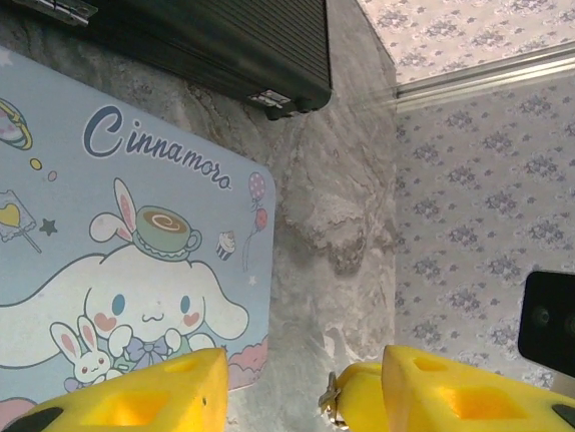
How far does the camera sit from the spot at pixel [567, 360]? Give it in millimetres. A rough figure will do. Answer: ~156 mm.
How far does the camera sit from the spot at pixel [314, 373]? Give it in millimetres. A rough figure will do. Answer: ~418 mm.
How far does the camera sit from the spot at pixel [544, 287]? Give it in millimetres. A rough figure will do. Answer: ~175 mm.
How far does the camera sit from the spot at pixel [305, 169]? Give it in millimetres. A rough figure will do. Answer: ~434 mm.
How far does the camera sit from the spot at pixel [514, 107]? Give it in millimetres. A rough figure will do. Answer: ~710 mm.
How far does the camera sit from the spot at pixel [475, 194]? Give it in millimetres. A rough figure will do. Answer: ~709 mm.
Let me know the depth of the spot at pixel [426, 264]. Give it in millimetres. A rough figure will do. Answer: ~724 mm.
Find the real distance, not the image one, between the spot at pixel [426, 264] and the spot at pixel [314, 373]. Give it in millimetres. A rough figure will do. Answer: ~391 mm.
